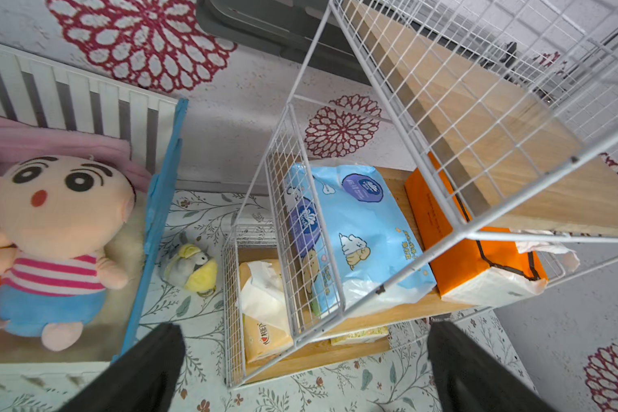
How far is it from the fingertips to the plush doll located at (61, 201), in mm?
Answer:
290 mm.
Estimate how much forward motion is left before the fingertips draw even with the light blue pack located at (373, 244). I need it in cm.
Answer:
That'd be 12.0 cm.
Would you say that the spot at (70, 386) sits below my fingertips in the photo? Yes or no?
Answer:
Yes.
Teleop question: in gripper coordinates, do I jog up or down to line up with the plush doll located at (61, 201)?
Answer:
To aim directly at the plush doll located at (61, 201), the end effector must shift, in its own frame, down.
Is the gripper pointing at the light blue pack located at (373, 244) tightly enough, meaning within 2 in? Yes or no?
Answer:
No.
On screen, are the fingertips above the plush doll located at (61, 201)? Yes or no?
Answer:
No.
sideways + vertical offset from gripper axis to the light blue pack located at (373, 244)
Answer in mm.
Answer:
Go 51 mm to the right and 59 mm down.
